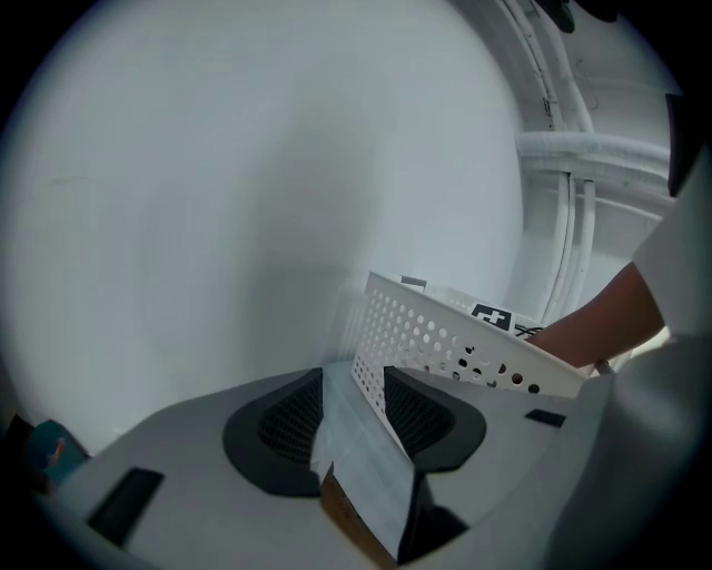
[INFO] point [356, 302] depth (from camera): 35 cm.
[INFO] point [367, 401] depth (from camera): 26 cm.
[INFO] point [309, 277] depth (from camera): 29 cm.
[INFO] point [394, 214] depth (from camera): 34 cm.
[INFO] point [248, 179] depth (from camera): 20 cm.
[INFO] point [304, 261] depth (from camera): 28 cm.
